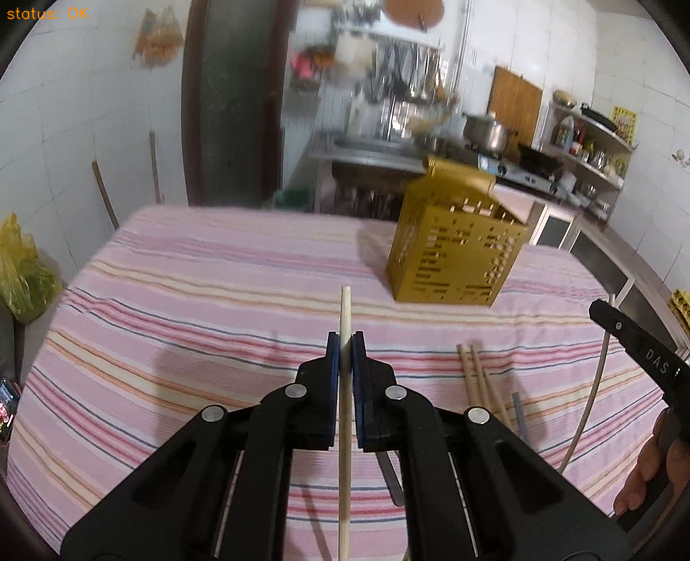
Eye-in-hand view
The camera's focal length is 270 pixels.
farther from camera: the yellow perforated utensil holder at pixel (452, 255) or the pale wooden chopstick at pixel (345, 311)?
The yellow perforated utensil holder, I'd say.

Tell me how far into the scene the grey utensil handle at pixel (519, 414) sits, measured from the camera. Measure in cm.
Estimated at 20.5 cm.

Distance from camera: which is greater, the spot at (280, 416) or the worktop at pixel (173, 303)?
The worktop at pixel (173, 303) is farther.

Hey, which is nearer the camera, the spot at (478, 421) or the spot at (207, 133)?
The spot at (478, 421).

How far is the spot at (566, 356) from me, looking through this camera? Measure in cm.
26.8 cm from the camera.

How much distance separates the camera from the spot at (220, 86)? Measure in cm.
It's 111.9 cm away.

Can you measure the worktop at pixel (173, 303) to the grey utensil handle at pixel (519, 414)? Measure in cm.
Somewhere around 40.2 cm.

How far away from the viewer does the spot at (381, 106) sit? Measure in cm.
About 121.4 cm.

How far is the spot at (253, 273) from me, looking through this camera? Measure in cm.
About 32.4 cm.

